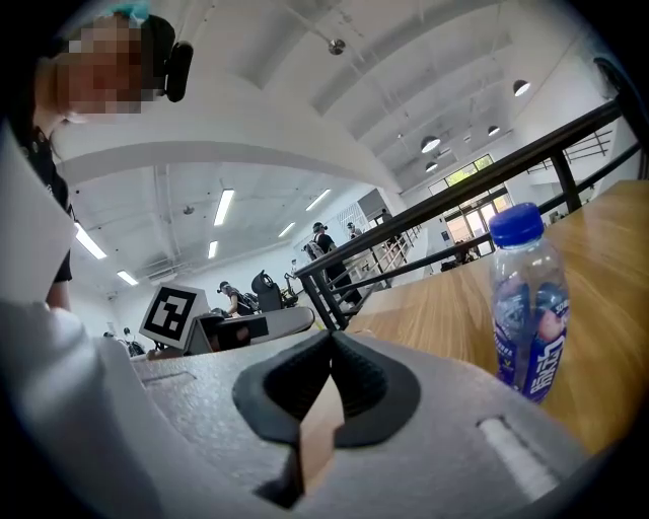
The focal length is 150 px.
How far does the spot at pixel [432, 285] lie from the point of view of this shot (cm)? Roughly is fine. 49
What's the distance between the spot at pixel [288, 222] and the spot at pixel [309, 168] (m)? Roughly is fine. 5.46
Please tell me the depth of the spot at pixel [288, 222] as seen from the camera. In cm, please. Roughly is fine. 722
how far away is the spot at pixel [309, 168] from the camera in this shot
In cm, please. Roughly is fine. 201
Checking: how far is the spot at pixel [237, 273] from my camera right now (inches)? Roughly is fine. 246
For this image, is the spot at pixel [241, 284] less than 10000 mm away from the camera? yes
